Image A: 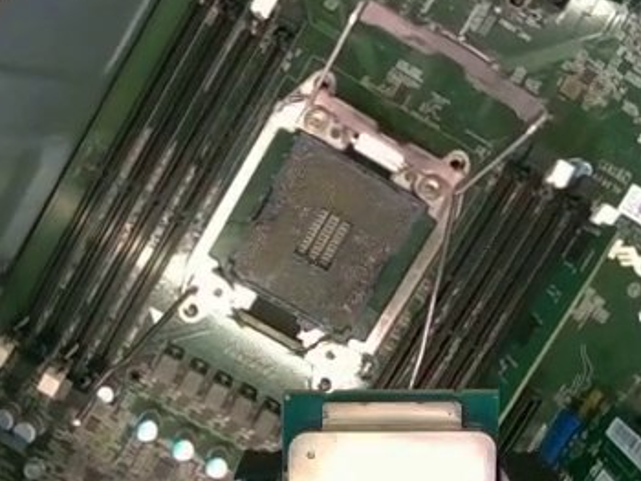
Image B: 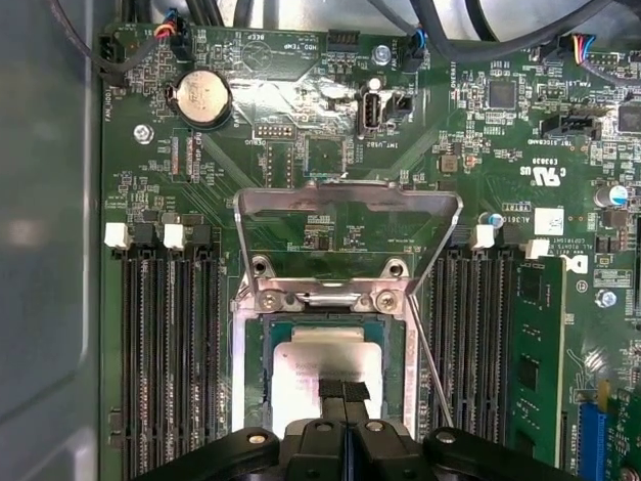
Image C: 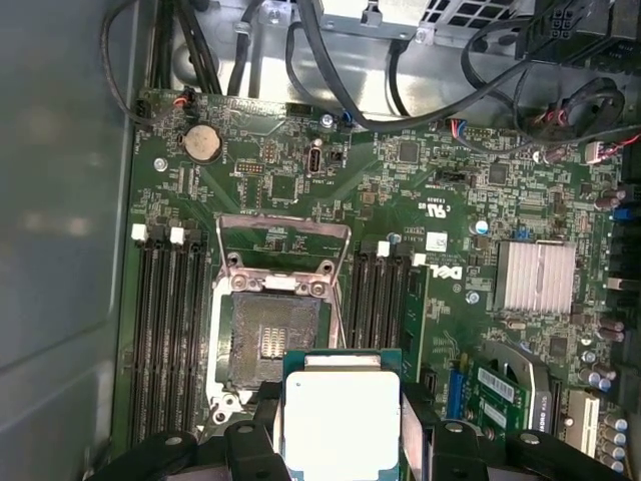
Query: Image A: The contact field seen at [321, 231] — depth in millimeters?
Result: 262 mm
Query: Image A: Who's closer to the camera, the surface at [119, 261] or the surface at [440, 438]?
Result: the surface at [440, 438]
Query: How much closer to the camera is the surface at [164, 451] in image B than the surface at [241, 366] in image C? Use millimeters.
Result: 73 mm
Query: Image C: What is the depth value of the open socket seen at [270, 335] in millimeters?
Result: 236 mm
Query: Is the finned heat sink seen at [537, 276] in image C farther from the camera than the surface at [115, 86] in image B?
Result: yes
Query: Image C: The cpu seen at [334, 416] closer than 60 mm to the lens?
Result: no
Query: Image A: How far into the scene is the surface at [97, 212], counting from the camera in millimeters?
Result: 263 mm
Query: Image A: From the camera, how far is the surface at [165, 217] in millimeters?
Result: 262 mm
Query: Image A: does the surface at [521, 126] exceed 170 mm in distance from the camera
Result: yes
